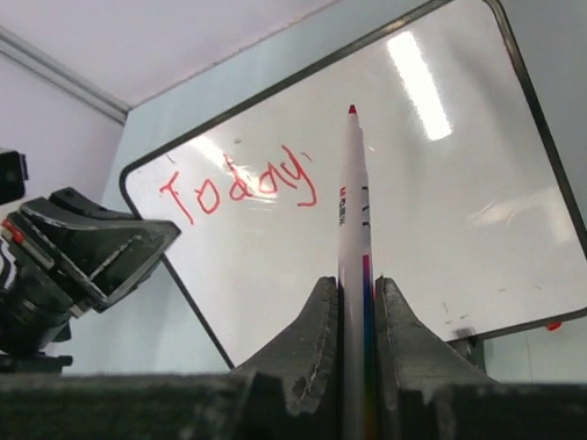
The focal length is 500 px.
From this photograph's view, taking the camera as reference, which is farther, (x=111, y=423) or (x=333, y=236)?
(x=333, y=236)

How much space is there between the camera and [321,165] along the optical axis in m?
0.325

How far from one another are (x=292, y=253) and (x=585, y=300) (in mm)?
197

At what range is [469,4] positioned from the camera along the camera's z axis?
248 millimetres

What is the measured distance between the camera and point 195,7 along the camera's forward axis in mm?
714

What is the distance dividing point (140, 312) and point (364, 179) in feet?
1.783

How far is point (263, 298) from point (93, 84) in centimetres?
66.7

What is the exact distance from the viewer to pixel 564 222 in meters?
0.269

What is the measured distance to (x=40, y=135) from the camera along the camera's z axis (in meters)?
0.868

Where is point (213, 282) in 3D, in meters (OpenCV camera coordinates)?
(-0.062, 0.050, 0.411)

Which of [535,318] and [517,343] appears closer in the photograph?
[535,318]

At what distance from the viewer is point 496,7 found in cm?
24.3

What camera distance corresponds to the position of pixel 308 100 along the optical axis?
0.311 metres

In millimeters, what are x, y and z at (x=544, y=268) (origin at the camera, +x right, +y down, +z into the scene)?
(152, 30, 285)

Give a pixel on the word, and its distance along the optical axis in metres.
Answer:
(238, 184), 0.361 metres

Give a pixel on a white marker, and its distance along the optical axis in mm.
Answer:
(353, 213), 153 mm

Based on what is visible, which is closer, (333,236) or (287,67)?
(333,236)

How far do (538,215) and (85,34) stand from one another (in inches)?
29.42

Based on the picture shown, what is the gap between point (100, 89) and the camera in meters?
0.916
